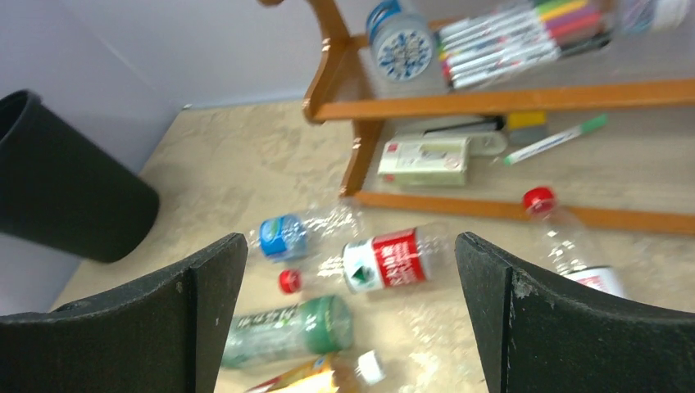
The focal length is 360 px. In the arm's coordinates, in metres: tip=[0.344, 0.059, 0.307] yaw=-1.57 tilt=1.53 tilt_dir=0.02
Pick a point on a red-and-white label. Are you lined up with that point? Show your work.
Red-and-white label: at (382, 262)
Going straight down, the gripper lands at: (467, 367)
Error right in the image ≈ -0.064 m
Error up in the image ≈ 0.105 m
Image right, in the arm's axes = (cos(yaw), sin(yaw)) = (cos(-1.57), sin(-1.57)) = (0.001, -1.000)
Image up, in the arm's axes = (-sin(yaw), cos(yaw)) = (1.000, 0.001)
Move = error right × image right + error up × image up = -0.064 × (0.001, -1.000) + 0.105 × (1.000, 0.001) = (0.105, 0.064) m
New position = tip + move = (0.344, 0.059) + (0.105, 0.064) = (0.449, 0.123) m
Distance to move = √(0.105² + 0.064²) = 0.123 m
Lined up (within 0.02 m)? 0.123 ≥ 0.02, so no
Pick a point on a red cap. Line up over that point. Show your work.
Red cap: at (537, 198)
Going straight down, the gripper lands at: (467, 367)
Error right in the image ≈ 0.110 m
Error up in the image ≈ 0.145 m
Image right, in the arm's axes = (cos(yaw), sin(yaw)) = (cos(-1.57), sin(-1.57)) = (0.001, -1.000)
Image up, in the arm's axes = (-sin(yaw), cos(yaw)) = (1.000, 0.001)
Move = error right × image right + error up × image up = 0.110 × (0.001, -1.000) + 0.145 × (1.000, 0.001) = (0.145, -0.110) m
New position = tip + move = (0.344, 0.059) + (0.145, -0.110) = (0.489, -0.051) m
Distance to move = √(0.145² + (-0.110)²) = 0.182 m
Lined up before moving (within 0.02 m)? 0.182 ≥ 0.02, so no
